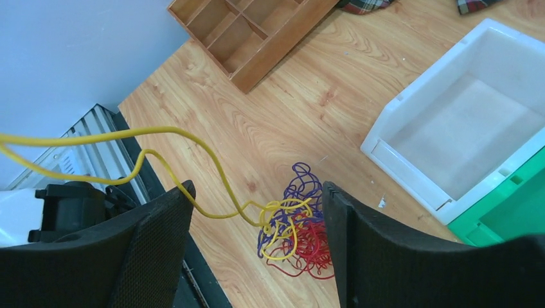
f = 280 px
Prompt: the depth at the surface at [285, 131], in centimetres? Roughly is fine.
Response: around 41cm

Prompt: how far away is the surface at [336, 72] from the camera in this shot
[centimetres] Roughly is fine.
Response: around 42cm

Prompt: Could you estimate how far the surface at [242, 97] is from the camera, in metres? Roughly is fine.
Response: around 0.46m

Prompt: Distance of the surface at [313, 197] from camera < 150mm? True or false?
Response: false

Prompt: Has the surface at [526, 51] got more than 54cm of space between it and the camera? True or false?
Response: false

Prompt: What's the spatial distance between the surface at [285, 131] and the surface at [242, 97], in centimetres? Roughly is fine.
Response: around 11cm

